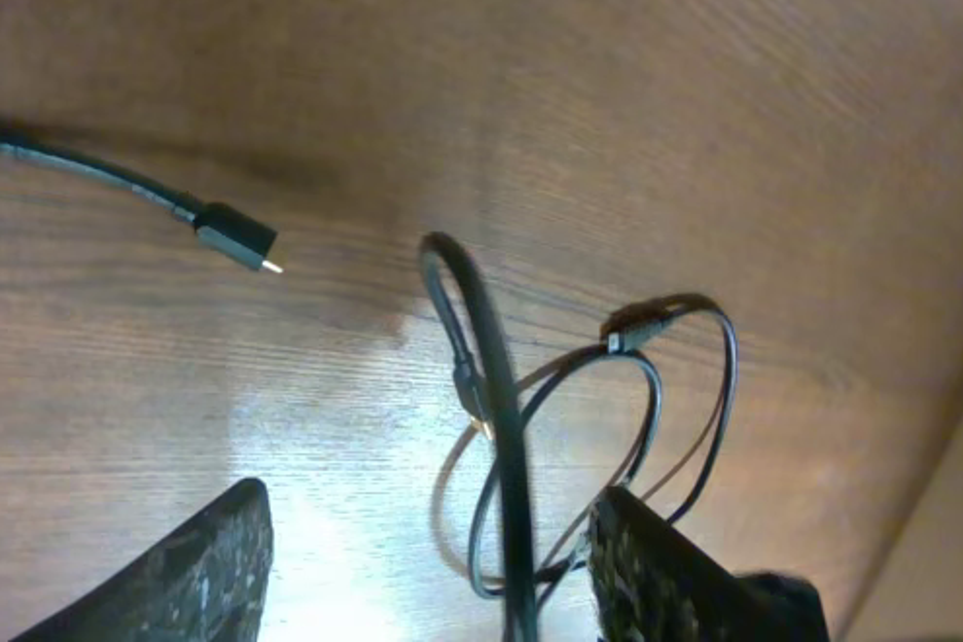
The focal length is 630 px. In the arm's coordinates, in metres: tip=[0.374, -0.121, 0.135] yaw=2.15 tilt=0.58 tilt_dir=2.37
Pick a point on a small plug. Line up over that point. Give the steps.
Small plug: pixel (234, 234)
Spot straight below the gripper: (210, 267)
Gap right in the image ≈ 0.005 m
Gap up in the image ≈ 0.015 m
Image right, in the arm's axes = (cos(yaw), sin(yaw)) = (cos(2.15), sin(2.15)) = (-0.547, 0.837)
Image up, in the arm's axes = (-sin(yaw), cos(yaw)) = (-0.837, -0.547)
Move = gap right × image right + gap up × image up = 0.005 × (-0.547, 0.837) + 0.015 × (-0.837, -0.547) = (-0.015, -0.004) m
New position = tip + move = (0.374, -0.121) + (-0.015, -0.004) = (0.359, -0.125) m
Distance to move = √((-0.015)² + (-0.004)²) = 0.016 m
Lined up before the move (within 0.02 m)? 0.016 < 0.02, so yes
